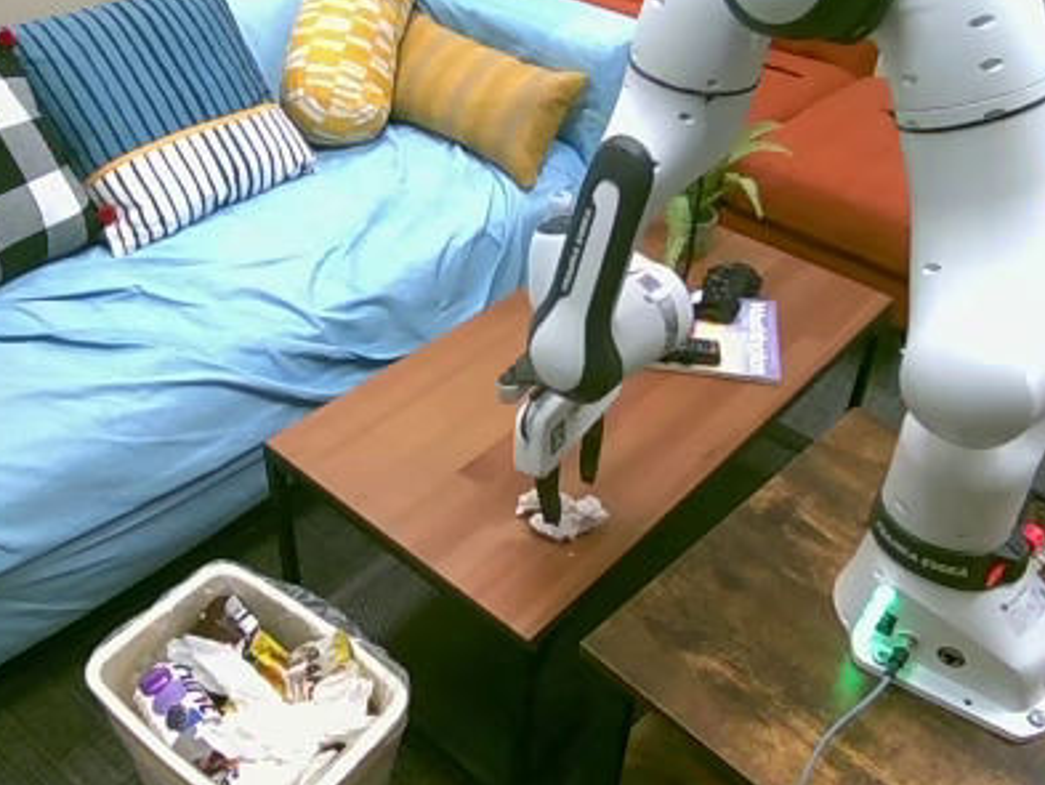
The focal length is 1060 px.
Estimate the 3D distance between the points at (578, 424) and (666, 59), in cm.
44.1
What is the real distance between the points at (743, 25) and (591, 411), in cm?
48.6
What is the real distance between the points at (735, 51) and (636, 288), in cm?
24.9
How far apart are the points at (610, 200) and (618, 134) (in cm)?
5.6
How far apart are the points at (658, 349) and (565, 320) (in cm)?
10.6
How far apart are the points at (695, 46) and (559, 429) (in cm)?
44.0
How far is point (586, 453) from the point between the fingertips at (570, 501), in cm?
5.8
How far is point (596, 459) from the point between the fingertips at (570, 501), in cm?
5.9
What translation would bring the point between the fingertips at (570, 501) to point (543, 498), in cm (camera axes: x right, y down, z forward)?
-3.4, -1.2, -5.5
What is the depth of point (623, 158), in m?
0.878
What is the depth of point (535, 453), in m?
1.086
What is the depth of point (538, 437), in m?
1.079
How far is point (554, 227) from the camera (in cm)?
105.6
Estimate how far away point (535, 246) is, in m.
1.058
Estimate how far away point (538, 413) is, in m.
1.082
